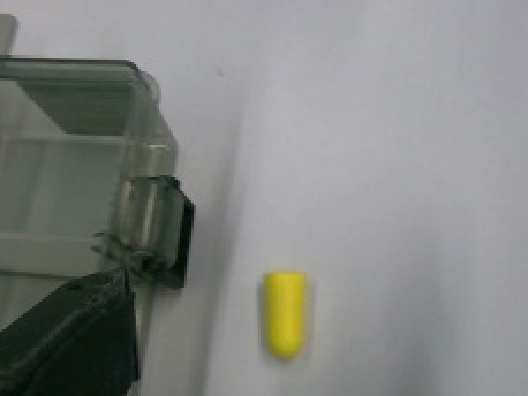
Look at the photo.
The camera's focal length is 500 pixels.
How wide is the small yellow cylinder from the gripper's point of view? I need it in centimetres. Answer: ~1.1 centimetres
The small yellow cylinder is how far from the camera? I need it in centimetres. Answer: ~14.5 centimetres
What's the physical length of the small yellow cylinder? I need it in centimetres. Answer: ~2.5 centimetres
